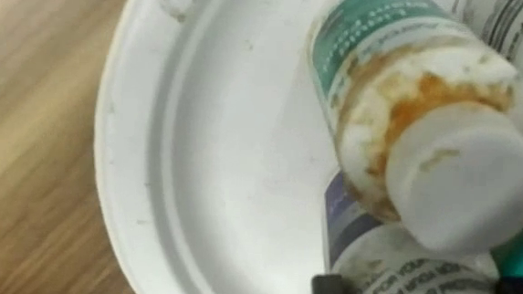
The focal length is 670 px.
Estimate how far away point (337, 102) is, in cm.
15.9
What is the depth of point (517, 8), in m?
0.16
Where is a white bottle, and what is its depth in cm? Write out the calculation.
Pixel: (430, 107)
Edges: (356, 195), (486, 46)
Apparent size = √((486 - 356)² + (195 - 46)²) = 198 px
True size ≈ 4.1 cm
Depth = focal length · true size / apparent size = 670 · 4.1 / 198 = 13.9 cm
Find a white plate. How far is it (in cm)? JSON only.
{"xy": [214, 160], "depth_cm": 21.2}
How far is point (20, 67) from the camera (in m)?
0.20
